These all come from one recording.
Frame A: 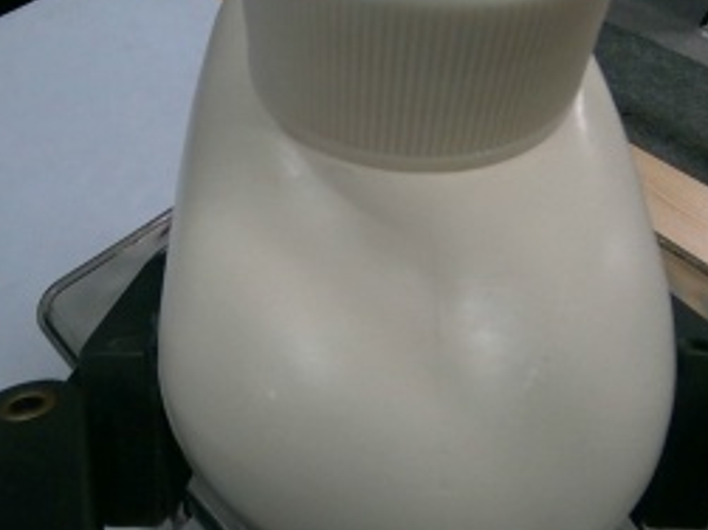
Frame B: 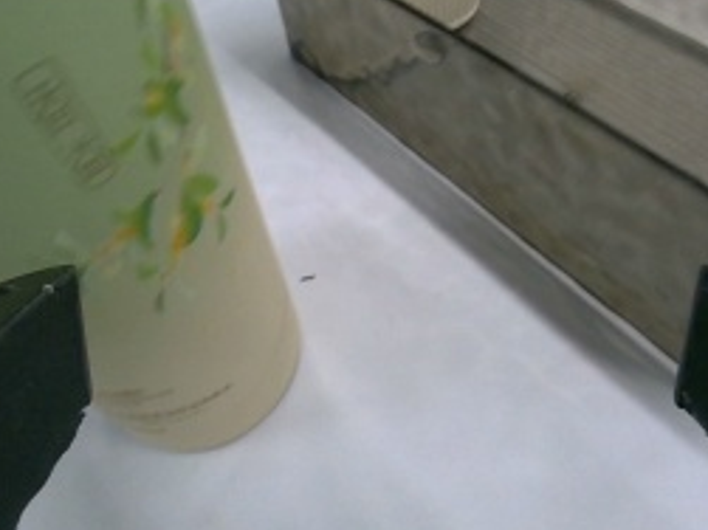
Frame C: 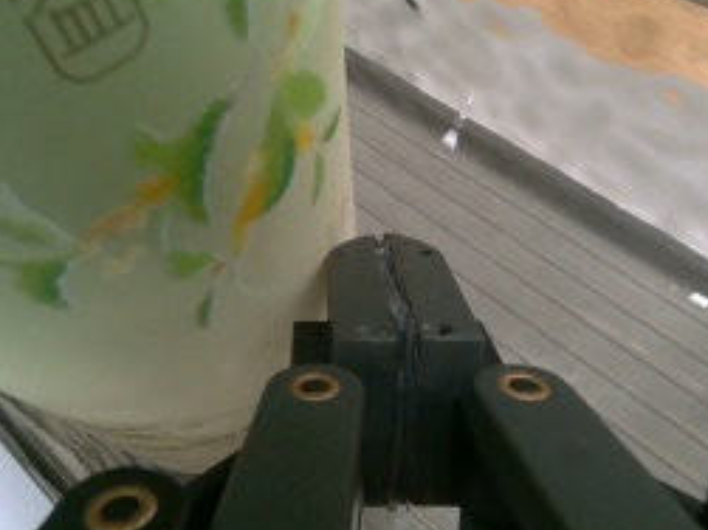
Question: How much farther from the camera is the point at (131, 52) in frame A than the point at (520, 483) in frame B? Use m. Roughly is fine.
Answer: 0.15m

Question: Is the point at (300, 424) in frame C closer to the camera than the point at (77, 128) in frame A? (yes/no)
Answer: yes

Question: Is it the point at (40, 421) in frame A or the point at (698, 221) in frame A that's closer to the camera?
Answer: the point at (40, 421) in frame A

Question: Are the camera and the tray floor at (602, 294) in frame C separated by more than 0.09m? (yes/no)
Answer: yes

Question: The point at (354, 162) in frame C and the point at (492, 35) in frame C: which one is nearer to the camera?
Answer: the point at (492, 35) in frame C

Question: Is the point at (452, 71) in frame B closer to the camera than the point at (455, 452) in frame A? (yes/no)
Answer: no

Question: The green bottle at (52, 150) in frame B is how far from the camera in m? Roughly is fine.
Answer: approx. 0.10m

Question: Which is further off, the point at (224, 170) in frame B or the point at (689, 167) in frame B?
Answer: the point at (689, 167) in frame B

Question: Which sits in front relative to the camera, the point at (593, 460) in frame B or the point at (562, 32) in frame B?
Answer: the point at (593, 460) in frame B

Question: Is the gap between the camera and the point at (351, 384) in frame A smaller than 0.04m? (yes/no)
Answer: no

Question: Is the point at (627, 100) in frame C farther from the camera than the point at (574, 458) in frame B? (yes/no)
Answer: no

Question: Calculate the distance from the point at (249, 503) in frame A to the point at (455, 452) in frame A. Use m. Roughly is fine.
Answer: approx. 0.02m

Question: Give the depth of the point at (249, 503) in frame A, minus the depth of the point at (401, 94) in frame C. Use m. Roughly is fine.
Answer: -0.15m

